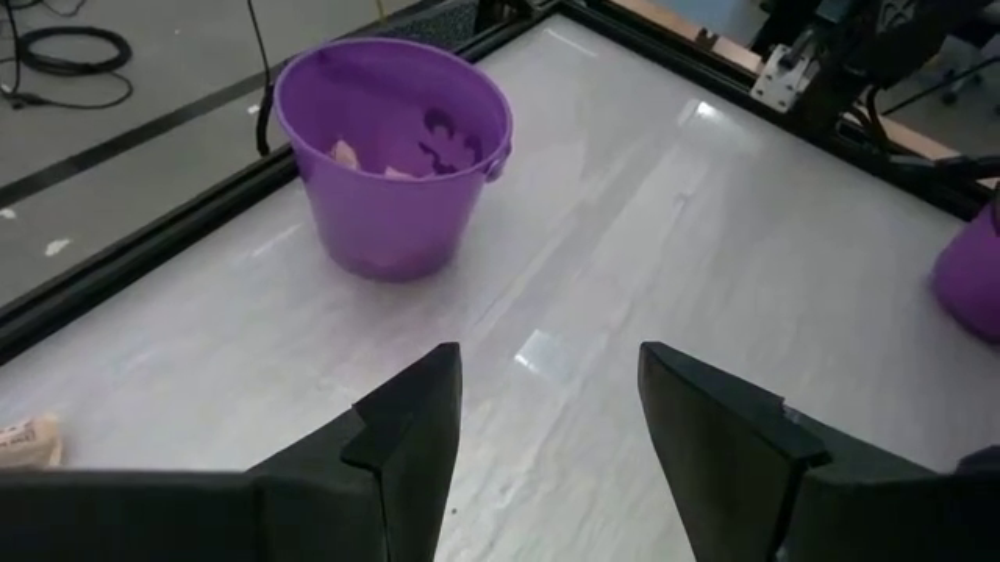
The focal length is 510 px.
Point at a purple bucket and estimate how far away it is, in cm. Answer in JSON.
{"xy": [380, 94], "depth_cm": 38.5}
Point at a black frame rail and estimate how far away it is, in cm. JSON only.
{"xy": [60, 302], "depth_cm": 30.2}
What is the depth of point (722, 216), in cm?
50.5
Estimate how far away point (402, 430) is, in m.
0.067
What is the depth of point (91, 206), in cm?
135.5
